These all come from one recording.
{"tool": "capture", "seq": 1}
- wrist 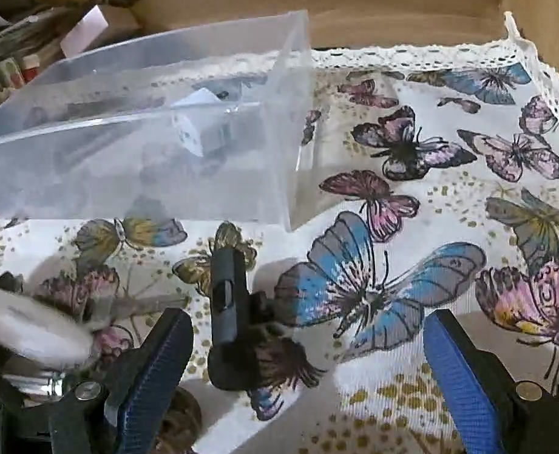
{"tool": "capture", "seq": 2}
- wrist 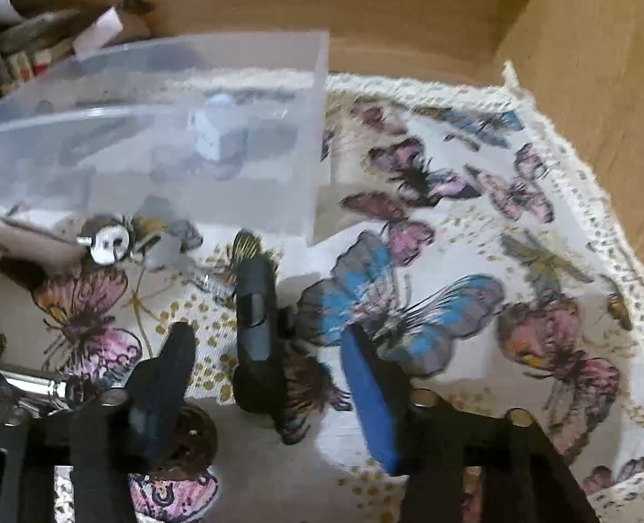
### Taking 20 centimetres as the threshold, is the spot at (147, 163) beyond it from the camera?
no

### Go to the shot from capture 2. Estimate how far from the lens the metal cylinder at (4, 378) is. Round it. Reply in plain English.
The distance from the camera to the metal cylinder at (4, 378) is 9 centimetres.

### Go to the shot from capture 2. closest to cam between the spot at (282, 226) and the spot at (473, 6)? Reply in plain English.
Out of the spot at (282, 226) and the spot at (473, 6), closest to the camera is the spot at (282, 226).

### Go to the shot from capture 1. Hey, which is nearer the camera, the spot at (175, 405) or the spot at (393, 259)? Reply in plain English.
Between the spot at (175, 405) and the spot at (393, 259), the one more in the foreground is the spot at (175, 405).

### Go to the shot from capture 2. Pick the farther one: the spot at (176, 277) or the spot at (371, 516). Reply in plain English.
Looking at the spot at (176, 277) and the spot at (371, 516), the one further back is the spot at (176, 277).

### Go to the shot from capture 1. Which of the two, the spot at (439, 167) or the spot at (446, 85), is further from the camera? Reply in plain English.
Given the spot at (439, 167) and the spot at (446, 85), the farther one from the lens is the spot at (446, 85).

